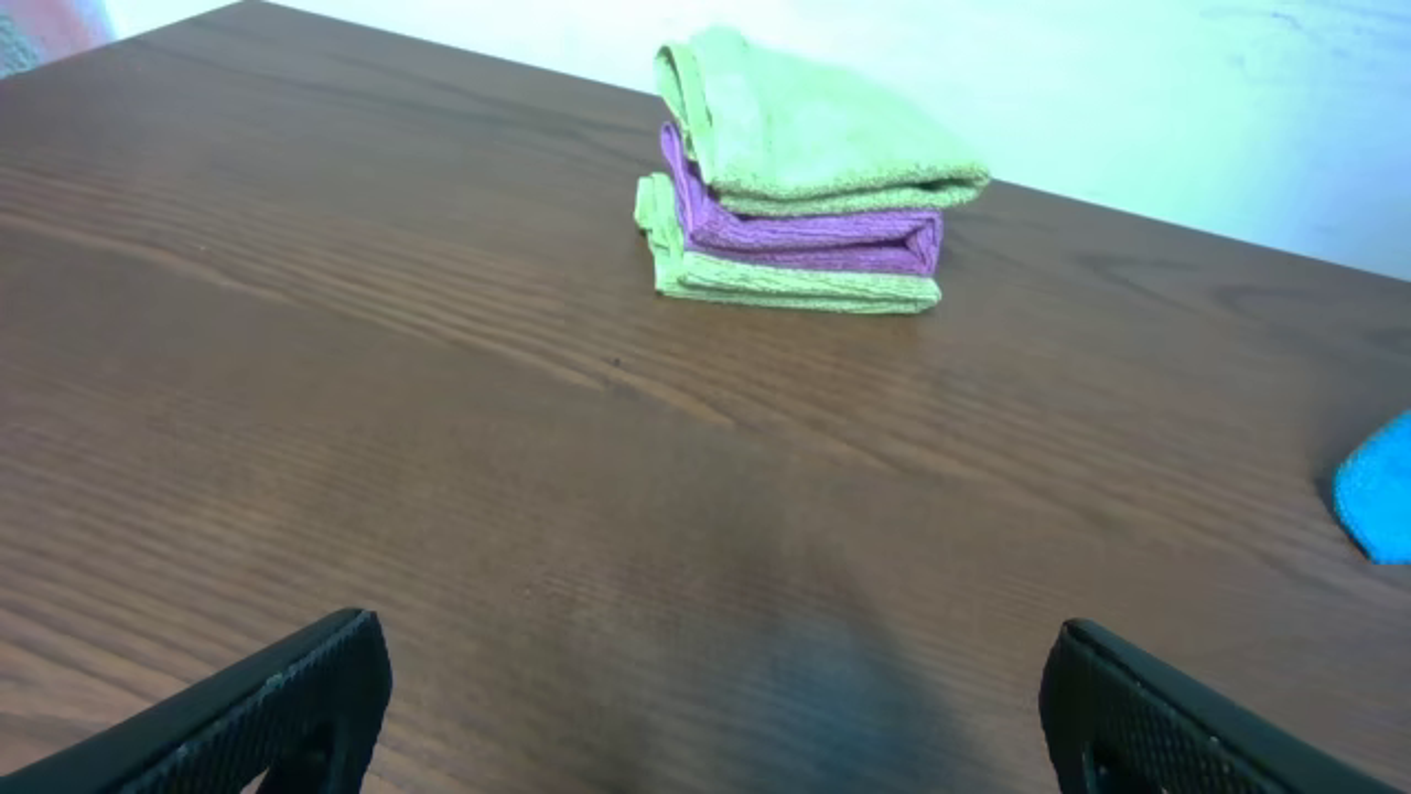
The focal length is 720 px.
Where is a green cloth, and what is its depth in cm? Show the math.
Pixel: (810, 144)
Endpoints: (662, 95), (963, 202)
Apparent size = √((963 − 662)² + (202 − 95)²) = 319 px
Physical size ≈ 16.4 cm
Distance from the camera = focal length × physical size ÷ apparent size = 720 × 16.4 ÷ 319 = 37.0 cm
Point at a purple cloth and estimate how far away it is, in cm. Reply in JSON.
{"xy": [885, 241], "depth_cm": 37.6}
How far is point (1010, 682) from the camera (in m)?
0.253
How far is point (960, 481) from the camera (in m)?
0.321
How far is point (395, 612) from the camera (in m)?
0.238
